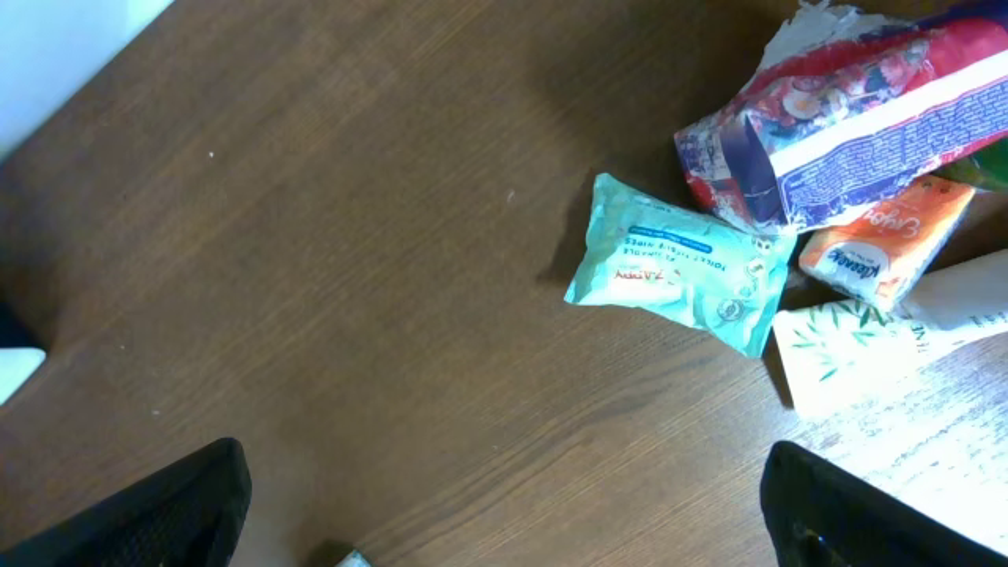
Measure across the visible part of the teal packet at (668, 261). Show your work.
Actual size ≈ 11.7 cm
Endpoints: (586, 237), (779, 295)
Size in the image = √((779 - 586)² + (295 - 237)²) = 202 px
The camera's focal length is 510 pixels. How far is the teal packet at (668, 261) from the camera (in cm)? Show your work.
Distance from the camera = focal length · actual size / size in the image = 510 · 11.7 / 202 = 29.5 cm
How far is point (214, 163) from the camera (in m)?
0.368
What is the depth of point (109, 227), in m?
0.380
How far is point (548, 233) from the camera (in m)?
0.344
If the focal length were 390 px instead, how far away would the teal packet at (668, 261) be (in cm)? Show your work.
Distance from the camera = focal length · actual size / size in the image = 390 · 11.7 / 202 = 22.6 cm
